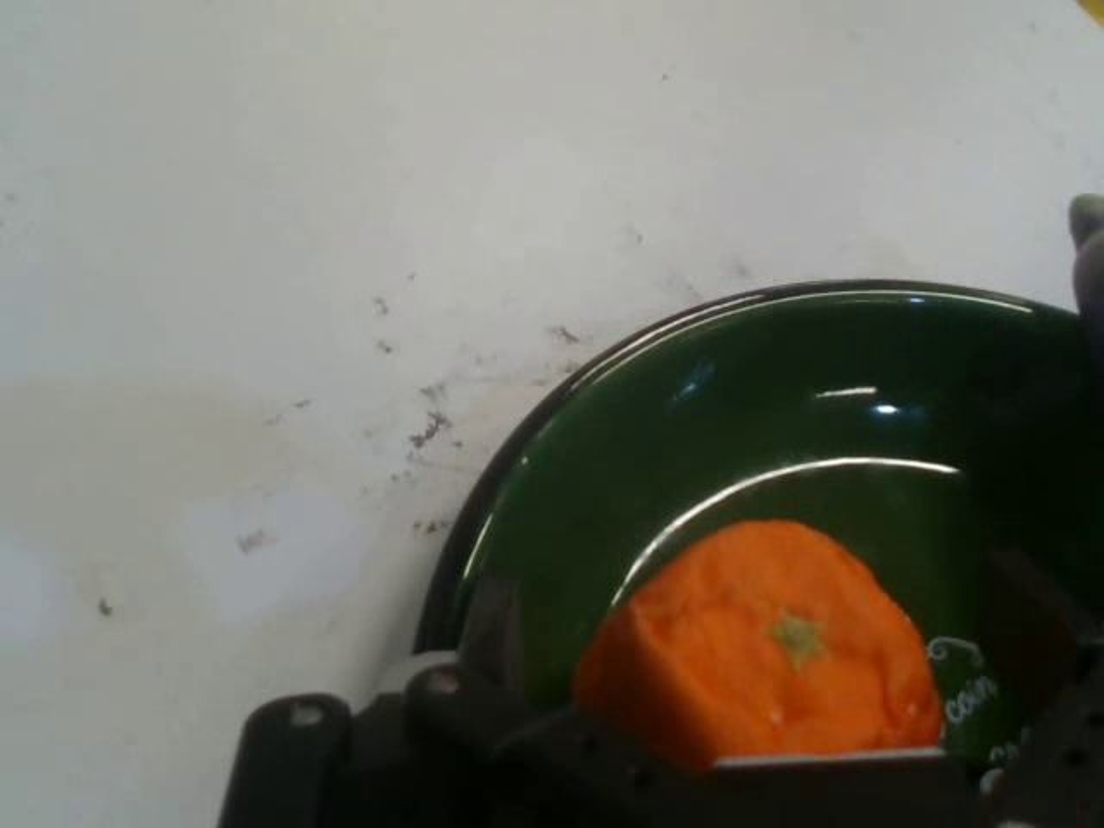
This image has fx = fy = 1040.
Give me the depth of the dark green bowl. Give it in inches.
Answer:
10.5 inches
